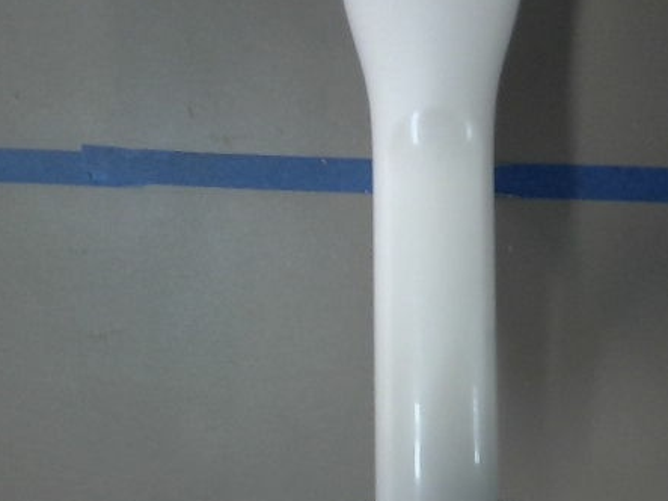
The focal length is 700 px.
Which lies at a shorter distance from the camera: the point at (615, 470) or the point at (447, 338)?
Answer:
the point at (447, 338)
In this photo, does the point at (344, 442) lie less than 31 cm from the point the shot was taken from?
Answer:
yep
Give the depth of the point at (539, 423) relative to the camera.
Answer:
21.4 cm
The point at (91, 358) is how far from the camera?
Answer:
22.4 cm
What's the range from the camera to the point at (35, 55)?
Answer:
20.0 cm
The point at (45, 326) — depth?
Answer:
22.3 cm
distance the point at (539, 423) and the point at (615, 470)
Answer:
3.1 cm
